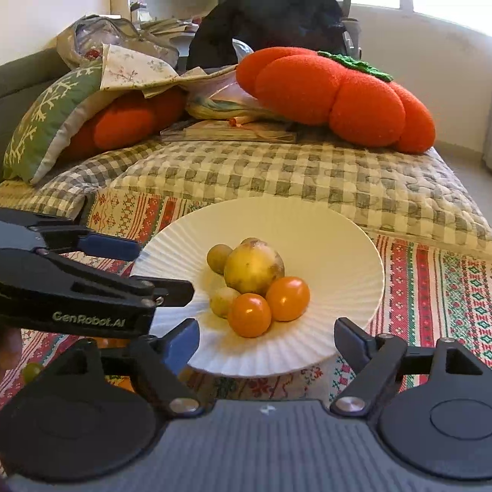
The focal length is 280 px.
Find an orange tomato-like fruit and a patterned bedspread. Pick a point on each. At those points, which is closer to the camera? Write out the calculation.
Orange tomato-like fruit: at (288, 294), depth ≈ 20.7 cm
Patterned bedspread: at (406, 195), depth ≈ 29.4 cm
Compare the depths: 20.7 < 29.4
Closer: orange tomato-like fruit
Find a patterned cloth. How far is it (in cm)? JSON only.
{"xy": [421, 313], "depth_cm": 23.2}
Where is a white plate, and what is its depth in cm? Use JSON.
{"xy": [322, 248], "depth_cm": 26.7}
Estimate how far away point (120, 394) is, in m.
0.055
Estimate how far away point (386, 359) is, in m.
0.077
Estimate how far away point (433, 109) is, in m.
1.620
